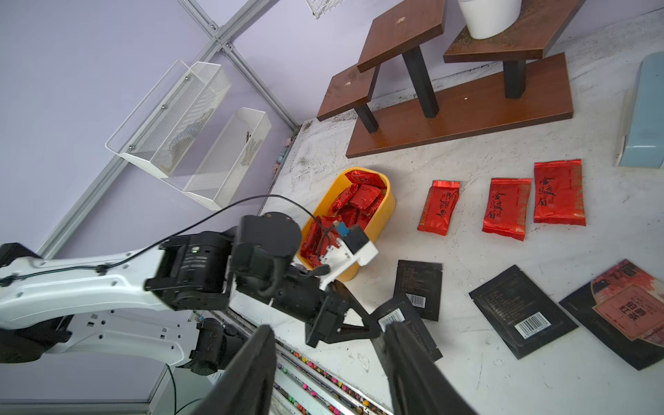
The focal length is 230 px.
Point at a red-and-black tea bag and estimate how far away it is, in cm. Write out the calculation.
Position in the image: (443, 191)
Edges: (431, 232), (448, 181)
Span in the image = sqrt((448 - 431)^2 + (232 - 181)^2) = 54 px
Actual span ≈ 10.5 cm
Depth = focal length * actual span / span in the image = 230 * 10.5 / 54 = 44.7 cm
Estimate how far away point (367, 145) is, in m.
0.652
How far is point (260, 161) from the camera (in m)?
0.930
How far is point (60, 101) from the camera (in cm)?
54.5
